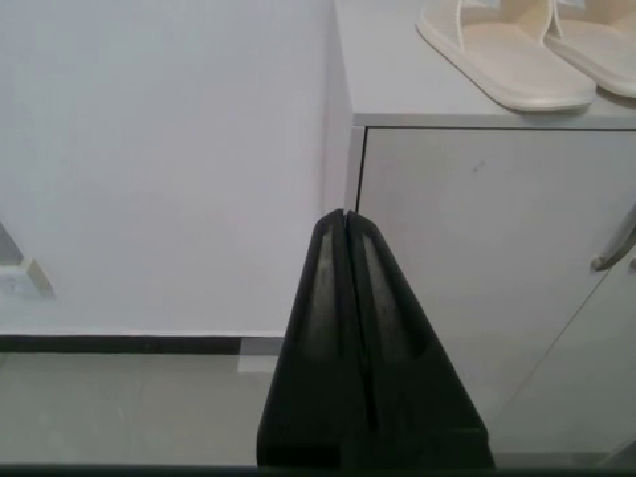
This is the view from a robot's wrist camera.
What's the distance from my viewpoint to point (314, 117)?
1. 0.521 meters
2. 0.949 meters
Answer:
1
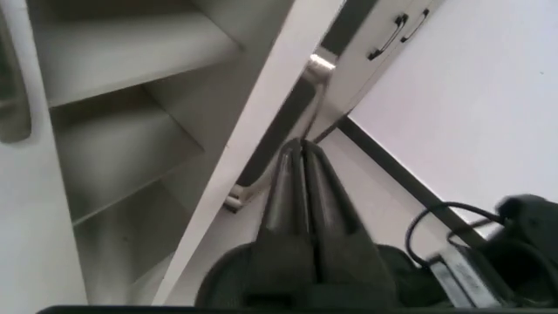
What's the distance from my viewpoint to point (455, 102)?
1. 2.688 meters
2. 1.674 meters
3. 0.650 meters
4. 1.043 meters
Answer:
4
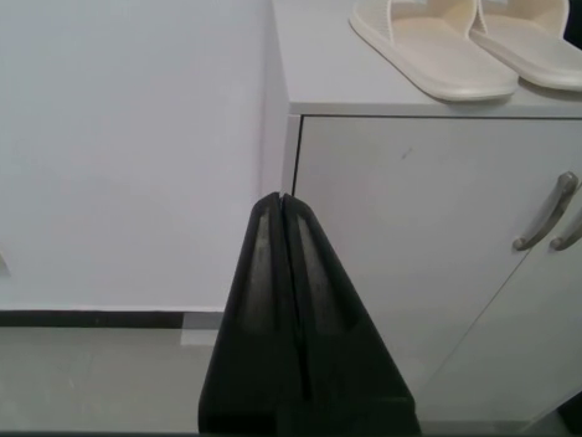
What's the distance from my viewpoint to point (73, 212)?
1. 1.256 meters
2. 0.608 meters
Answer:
2
